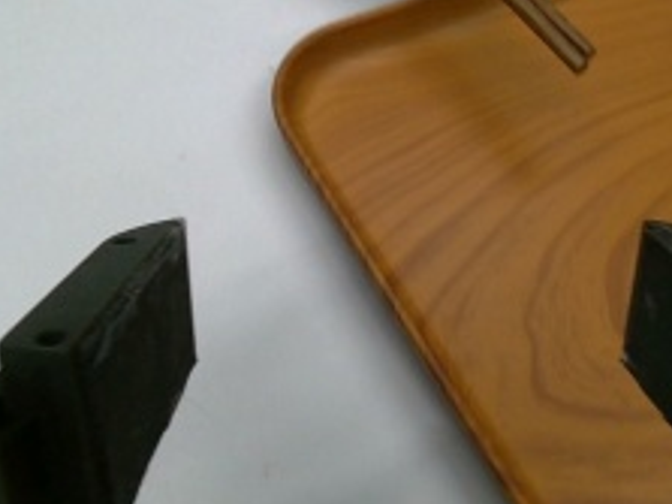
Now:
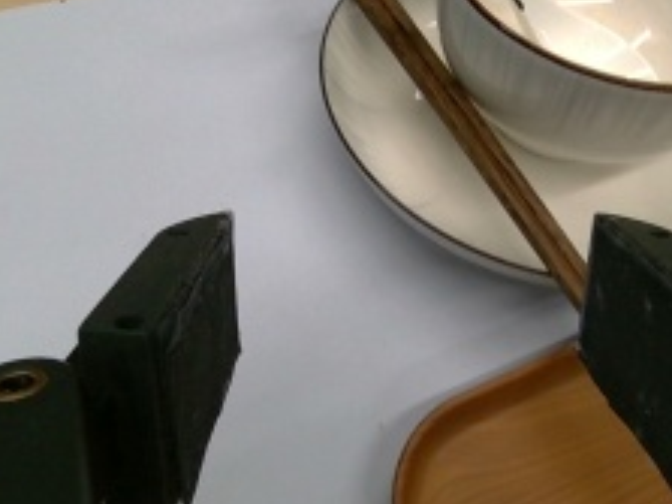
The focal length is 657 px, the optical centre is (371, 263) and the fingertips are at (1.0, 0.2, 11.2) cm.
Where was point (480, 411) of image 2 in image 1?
[357, 48]
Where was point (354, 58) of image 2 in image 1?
out of view
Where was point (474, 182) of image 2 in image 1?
out of view
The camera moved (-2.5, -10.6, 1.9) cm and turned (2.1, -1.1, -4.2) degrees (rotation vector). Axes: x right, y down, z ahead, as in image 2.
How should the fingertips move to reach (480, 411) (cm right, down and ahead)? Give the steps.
In image 1: (357, 48)
Lens distortion: small
Without the rotation = (357, 48) rotated by (-2.1, 1.1, 4.2) degrees = (384, 74)
Disparity in y = 74 - 411 = -337 px
Pixels from centre = 74 - 263 = -189 px
Depth = (focal length * move down - pixels from centre * move ahead) / disparity = (657 * (-10.6) - (-189) * 1.9) / (-337) = (-6964.2 - (-359.1)) / (-337) = -6605.1 / (-337) = 19.6 cm
Right of the camera = (x - centre x) * depth / focal length = (480 - 371) * 19.6 / 657 = 3.3 cm
Down from the camera = (y - centre y) * depth / focal length = (411 - 263) * 19.6 / 657 = 4.4 cm
Offset = (right, down, depth) - fingertips = (3.3, 4.4, 19.6) - (1.0, 0.2, 11.2) = (2.3, 4.2, 8.4) cm
Is that point where the fingertips would close? no
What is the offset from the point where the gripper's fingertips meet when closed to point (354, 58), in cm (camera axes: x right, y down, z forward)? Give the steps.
In image 1: out of view, so can't triangulate
Depth ≈ 25.2 cm
Right of the camera = (x - centre x) * depth / focal length = (354 - 371) * 25.2 / 657 = -0.7 cm
Down from the camera = (y - centre y) * depth / focal length = (58 - 263) * 25.2 / 657 = -7.9 cm
Offset = (right, down, depth) - fingertips = (-0.7, -7.9, 25.2) - (1.0, 0.2, 11.2) = (-1.7, -8.1, 14.0) cm
Is that point where the fingertips would close? no
